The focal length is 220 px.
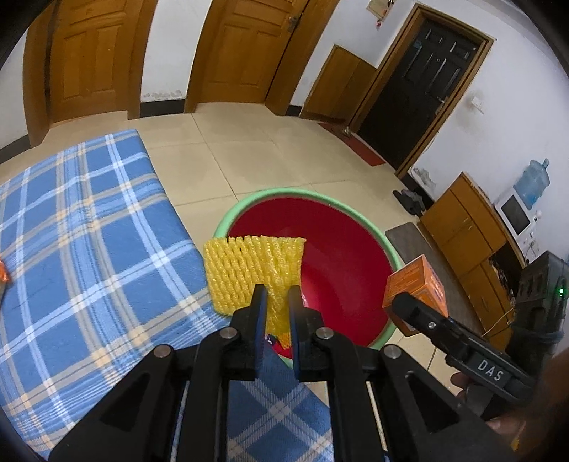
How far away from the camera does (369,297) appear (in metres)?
0.302

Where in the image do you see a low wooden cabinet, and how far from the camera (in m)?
(462, 227), 1.176 m

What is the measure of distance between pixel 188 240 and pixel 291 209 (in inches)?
7.03

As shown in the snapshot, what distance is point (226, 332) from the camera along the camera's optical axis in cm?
7.4

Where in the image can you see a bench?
(89, 227)

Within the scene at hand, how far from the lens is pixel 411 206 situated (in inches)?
63.77

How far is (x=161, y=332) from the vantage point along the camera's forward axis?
0.425ft

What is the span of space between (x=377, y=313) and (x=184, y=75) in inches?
67.84

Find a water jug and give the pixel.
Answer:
(531, 182)

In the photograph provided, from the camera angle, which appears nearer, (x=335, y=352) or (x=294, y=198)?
(x=335, y=352)

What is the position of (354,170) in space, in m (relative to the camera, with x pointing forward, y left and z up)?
(1.694, -0.606, 0.536)

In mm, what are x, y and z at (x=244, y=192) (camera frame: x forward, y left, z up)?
(1075, 186, 213)

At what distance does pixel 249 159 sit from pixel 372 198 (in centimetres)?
92.3

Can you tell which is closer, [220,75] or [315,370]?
[315,370]

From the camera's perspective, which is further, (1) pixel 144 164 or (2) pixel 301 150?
(2) pixel 301 150

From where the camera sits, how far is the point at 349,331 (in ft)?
0.982

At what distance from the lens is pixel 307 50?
136.2 centimetres

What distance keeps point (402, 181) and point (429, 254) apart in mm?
995

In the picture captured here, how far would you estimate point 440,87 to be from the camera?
1.402 metres

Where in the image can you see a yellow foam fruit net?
(248, 270)

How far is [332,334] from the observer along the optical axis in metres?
0.074
